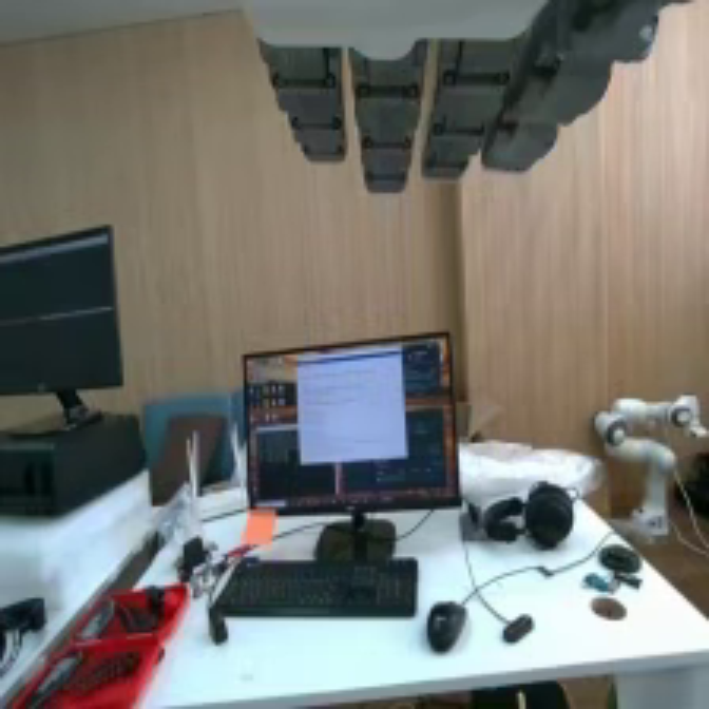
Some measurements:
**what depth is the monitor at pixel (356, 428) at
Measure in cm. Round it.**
That's 110 cm.

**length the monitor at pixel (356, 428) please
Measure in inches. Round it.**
21 in.

